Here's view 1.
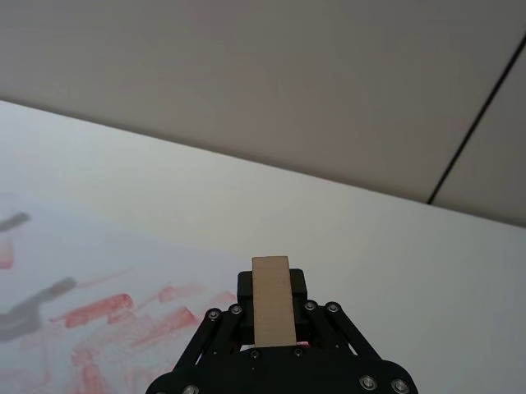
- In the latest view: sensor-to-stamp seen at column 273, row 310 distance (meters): 0.15
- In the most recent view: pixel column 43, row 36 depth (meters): 0.39
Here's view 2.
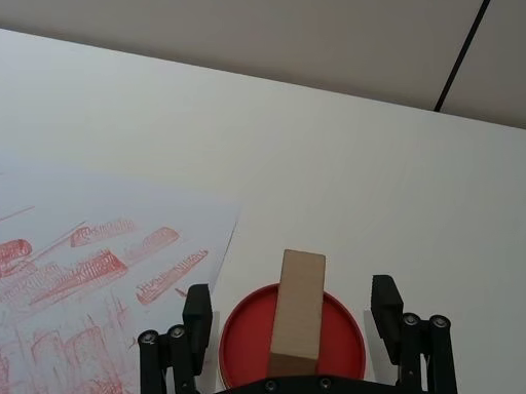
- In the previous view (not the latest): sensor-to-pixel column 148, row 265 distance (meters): 0.26
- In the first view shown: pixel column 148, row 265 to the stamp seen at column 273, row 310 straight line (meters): 0.15
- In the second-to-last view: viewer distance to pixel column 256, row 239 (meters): 0.29
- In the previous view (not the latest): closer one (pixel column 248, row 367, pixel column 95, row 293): pixel column 248, row 367
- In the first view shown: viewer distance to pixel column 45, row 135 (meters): 0.37
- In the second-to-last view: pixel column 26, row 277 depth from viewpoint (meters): 0.25
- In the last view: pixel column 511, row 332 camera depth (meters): 0.21
